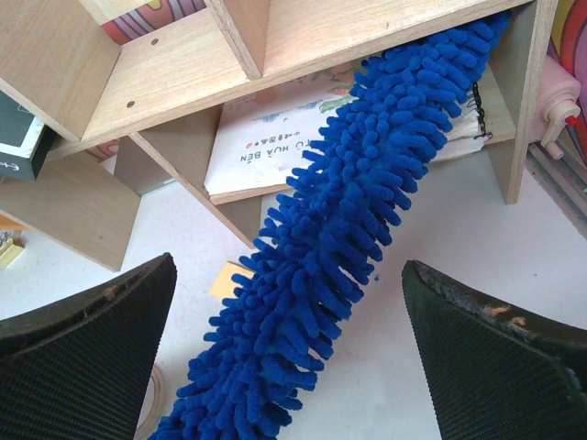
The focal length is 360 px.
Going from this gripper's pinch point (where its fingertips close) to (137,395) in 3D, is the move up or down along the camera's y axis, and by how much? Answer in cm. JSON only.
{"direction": "down", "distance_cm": 3.8}

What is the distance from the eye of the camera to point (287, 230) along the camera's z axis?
242 mm

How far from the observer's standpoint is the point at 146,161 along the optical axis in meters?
0.695

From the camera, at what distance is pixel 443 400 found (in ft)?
0.364

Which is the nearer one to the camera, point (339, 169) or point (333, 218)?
point (333, 218)

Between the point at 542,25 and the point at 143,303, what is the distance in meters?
0.284

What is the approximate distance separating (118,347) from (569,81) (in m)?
0.467

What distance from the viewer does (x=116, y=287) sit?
10.4cm

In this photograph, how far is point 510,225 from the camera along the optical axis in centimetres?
39.4

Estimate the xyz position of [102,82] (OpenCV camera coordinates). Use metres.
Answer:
(-0.194, -0.145, 0.367)

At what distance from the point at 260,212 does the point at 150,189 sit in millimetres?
248

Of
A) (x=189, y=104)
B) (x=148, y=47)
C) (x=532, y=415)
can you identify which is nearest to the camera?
(x=532, y=415)

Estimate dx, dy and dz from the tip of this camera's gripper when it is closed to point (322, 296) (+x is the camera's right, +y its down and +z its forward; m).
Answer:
(0.019, 0.025, 0.061)

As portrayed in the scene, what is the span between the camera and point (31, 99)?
0.296 meters

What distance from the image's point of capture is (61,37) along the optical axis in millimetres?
333

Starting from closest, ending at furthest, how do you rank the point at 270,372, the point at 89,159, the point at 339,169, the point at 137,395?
the point at 137,395 < the point at 270,372 < the point at 339,169 < the point at 89,159

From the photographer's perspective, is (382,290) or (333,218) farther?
(382,290)

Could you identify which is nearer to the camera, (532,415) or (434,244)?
(532,415)

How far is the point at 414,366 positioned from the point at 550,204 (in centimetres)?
22.8

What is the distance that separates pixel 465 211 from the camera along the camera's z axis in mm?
421

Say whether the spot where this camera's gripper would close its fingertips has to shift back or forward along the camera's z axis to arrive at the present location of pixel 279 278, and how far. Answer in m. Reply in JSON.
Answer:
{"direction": "forward", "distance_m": 0.073}

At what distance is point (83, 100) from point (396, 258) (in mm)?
366

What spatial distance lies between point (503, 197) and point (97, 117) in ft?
1.427

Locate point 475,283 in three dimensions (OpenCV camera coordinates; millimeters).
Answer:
(192, 63, 379)

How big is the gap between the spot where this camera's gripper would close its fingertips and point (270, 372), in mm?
85

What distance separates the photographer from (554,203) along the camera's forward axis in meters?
0.388

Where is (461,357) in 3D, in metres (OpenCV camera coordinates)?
(0.047, 0.037, 0.099)
